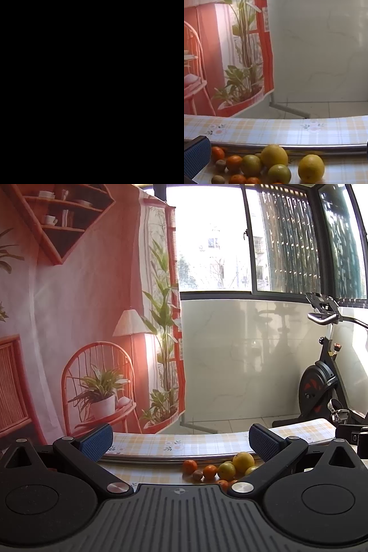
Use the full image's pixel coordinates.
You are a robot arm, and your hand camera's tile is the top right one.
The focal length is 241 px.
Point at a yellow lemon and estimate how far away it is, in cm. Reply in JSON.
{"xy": [273, 155], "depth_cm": 48.0}
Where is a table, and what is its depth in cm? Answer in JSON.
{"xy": [351, 126], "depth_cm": 63.4}
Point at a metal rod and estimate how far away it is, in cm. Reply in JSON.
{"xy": [326, 148], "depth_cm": 51.9}
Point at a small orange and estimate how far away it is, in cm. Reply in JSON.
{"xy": [218, 153], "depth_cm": 51.8}
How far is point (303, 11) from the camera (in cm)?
145.7
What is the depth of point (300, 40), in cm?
152.8
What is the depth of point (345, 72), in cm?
159.1
